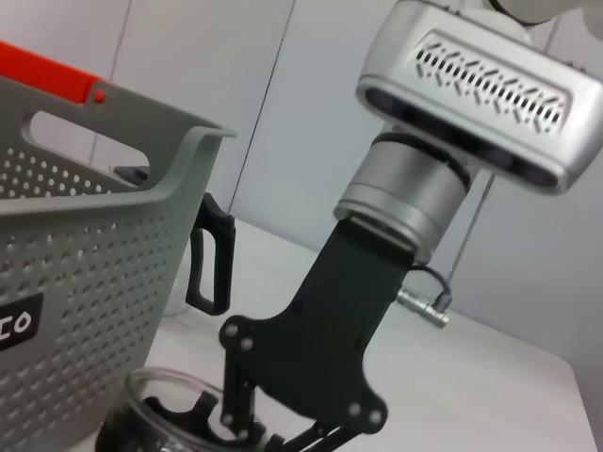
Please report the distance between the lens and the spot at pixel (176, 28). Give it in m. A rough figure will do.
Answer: Somewhere near 0.70 metres.
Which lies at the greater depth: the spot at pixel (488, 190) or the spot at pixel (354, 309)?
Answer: Farther: the spot at pixel (488, 190)
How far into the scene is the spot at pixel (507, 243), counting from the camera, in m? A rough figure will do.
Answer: 0.86 metres.
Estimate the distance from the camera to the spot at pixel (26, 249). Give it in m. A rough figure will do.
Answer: The camera is 0.22 metres from the spot at pixel (26, 249).
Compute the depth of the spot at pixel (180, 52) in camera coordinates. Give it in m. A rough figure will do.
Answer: The spot at pixel (180, 52) sits about 0.73 metres away.
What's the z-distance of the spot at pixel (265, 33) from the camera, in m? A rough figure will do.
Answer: Close to 0.92 metres.
